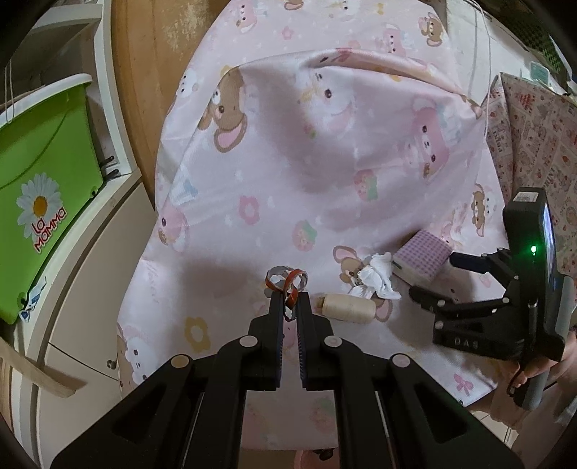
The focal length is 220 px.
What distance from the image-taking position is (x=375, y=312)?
0.589 feet

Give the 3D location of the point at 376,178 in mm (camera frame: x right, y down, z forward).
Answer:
(84, -59, 192)

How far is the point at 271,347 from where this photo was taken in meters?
0.079

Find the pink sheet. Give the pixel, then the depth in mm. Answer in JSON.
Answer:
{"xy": [289, 162], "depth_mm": 182}

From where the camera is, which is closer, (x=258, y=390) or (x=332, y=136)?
(x=258, y=390)

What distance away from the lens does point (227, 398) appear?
0.051m

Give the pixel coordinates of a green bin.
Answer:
[40, 180]

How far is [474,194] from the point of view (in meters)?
0.255

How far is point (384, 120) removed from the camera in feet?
0.515

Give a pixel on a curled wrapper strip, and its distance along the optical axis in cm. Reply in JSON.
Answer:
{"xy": [287, 283], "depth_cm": 12.6}

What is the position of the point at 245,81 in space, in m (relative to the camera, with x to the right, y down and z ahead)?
(-0.033, -0.125, 0.140)

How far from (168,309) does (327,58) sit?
26.0 cm

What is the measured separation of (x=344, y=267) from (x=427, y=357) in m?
0.134

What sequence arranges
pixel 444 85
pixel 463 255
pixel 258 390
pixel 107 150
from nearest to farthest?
1. pixel 258 390
2. pixel 444 85
3. pixel 463 255
4. pixel 107 150

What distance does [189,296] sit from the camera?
198mm

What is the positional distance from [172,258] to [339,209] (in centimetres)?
16.8

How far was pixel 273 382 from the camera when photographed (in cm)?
6.7

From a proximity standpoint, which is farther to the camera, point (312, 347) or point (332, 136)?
point (332, 136)

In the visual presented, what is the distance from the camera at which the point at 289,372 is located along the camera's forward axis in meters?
0.161

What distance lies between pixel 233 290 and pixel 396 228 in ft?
0.628
